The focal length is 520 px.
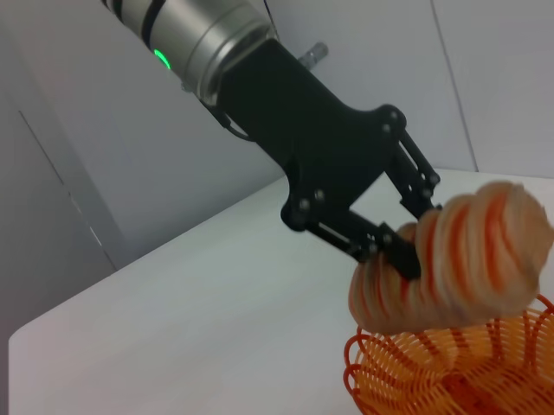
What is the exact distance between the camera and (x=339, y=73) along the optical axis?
895 millimetres

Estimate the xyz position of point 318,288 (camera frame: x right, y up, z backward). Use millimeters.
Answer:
(38, -87, -568)

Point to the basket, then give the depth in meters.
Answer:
(450, 373), 0.364 meters

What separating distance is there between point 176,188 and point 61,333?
0.361m

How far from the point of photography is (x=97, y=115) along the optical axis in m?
0.942

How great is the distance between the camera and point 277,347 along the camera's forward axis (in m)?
0.493

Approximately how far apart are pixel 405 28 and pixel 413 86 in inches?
3.20

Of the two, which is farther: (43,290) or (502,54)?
(43,290)

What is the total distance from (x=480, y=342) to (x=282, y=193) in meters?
0.595

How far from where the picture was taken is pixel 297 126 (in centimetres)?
25.3

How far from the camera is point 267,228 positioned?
79.9 cm

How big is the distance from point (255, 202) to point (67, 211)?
1.560 ft

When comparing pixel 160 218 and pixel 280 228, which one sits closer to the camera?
pixel 280 228

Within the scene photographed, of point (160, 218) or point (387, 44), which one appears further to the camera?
point (160, 218)

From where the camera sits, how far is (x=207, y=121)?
1014 mm

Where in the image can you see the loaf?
[459, 260]

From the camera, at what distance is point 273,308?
1.861ft

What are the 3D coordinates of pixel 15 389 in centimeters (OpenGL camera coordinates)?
(-32.5, -22.0, -64.2)

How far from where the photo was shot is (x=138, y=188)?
99.1cm
